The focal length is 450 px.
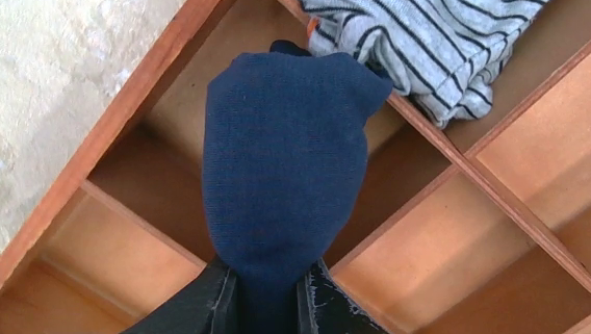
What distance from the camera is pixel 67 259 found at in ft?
0.690

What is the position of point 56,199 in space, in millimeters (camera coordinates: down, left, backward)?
(10, 77, -144)

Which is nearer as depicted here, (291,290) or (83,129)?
(291,290)

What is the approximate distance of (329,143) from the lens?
109 millimetres

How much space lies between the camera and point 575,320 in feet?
0.555

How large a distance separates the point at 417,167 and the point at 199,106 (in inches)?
3.44

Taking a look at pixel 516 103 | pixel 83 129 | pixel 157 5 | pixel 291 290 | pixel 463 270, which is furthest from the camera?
pixel 463 270

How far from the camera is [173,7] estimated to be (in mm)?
165

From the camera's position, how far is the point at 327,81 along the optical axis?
10.9 cm

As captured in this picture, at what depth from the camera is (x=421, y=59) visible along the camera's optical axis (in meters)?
0.120

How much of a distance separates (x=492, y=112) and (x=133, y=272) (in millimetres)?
170

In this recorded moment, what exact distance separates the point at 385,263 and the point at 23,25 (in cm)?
17.9

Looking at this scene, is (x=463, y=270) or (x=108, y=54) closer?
(x=108, y=54)

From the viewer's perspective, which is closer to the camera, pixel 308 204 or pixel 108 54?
pixel 308 204

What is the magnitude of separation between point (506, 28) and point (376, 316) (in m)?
0.147

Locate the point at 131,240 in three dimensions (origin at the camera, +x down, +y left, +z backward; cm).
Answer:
(3.4, 7.5, -20.5)

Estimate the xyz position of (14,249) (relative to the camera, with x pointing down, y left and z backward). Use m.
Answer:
(0.028, 0.097, -0.153)

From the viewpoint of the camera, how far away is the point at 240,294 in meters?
0.100

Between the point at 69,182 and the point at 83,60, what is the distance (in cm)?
5.8

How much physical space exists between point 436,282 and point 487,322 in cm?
2.8

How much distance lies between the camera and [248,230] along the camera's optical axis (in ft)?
0.347

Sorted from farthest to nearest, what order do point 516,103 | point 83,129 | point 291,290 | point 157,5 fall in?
1. point 83,129
2. point 157,5
3. point 516,103
4. point 291,290

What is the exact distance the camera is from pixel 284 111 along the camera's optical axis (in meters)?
0.107
